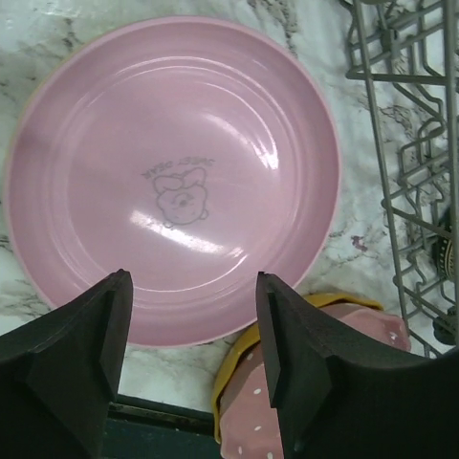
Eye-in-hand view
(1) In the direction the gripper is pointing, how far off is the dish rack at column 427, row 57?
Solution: Estimated 19.7 centimeters.
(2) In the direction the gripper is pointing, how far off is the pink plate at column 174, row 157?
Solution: Estimated 10.2 centimeters.
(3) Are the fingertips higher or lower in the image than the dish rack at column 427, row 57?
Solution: In the image, the fingertips appear lower than the dish rack at column 427, row 57.
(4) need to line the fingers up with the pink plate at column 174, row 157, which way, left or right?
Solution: Left.
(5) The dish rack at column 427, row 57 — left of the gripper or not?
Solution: No
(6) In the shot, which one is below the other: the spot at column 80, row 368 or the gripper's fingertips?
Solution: The spot at column 80, row 368 appears below the gripper's fingertips in the shot.
